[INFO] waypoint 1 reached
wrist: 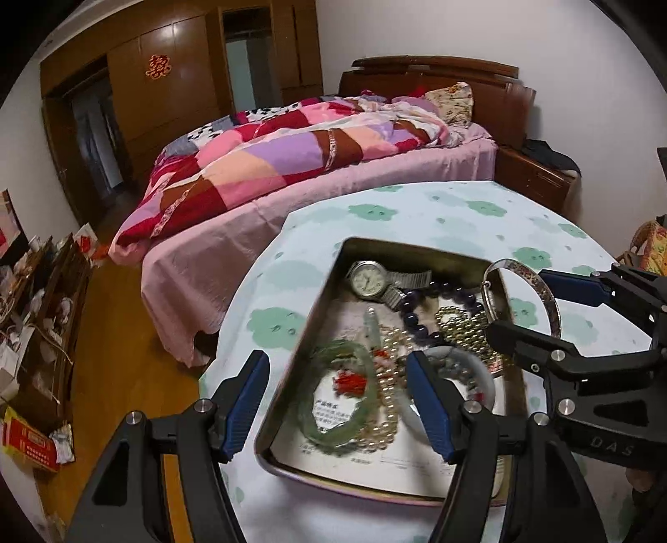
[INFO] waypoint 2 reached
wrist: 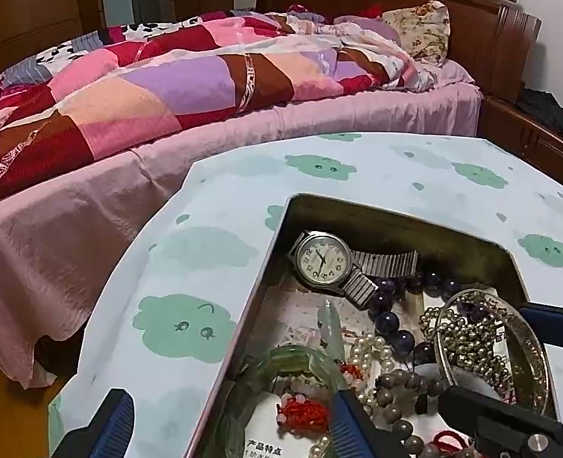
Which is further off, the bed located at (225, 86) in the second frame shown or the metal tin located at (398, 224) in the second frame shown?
the bed

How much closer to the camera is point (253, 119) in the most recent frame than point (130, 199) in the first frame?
1.679 m

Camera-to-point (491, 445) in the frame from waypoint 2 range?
0.089 m

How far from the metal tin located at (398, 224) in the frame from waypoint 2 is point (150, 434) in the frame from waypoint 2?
0.182 m

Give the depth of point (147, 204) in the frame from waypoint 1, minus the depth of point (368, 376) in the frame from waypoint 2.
0.482 m

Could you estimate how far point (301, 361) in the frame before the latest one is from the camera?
0.159 m

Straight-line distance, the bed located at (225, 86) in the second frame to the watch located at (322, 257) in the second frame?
0.743 m

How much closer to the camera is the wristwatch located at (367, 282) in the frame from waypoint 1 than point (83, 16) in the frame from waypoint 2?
2.124 m

